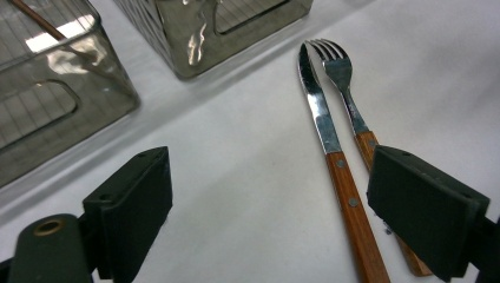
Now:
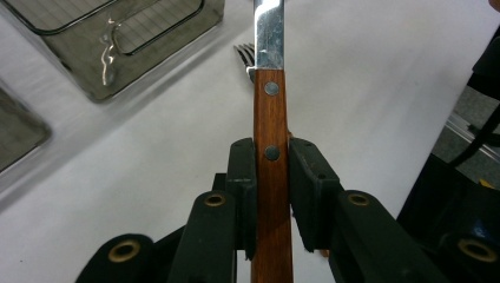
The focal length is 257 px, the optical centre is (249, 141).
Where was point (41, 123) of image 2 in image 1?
[134, 93]
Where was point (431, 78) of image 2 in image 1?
out of view
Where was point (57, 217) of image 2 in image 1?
hidden
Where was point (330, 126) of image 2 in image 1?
[423, 130]
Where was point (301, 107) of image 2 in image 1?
[389, 107]
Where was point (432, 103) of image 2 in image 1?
out of view
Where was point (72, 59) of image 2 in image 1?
[175, 29]
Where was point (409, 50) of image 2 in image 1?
out of view
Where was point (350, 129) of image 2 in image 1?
[448, 136]
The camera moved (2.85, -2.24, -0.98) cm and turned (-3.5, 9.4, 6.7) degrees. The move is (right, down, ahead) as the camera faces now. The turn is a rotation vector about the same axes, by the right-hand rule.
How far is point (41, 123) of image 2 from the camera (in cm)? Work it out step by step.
In image 1: (134, 93)
Lens distortion: small
Corrected for the turn = (134, 93) rotated by (3.5, -9.4, -6.7) degrees = (70, 89)
Parallax in y = 89 − 123 = -34 px
Pixels from centre = 89 − 141 = -52 px
Depth = (focal length × move down − pixels from centre × move ahead) / parallax = (257 × (-2.24) − (-52) × (-0.98)) / (-34) = (-575.68 − 50.96) / (-34) = -626.64 / (-34) = 18.4 cm
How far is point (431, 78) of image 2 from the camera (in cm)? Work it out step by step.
In image 1: out of view, so can't triangulate
Depth by eye ≈ 27.9 cm
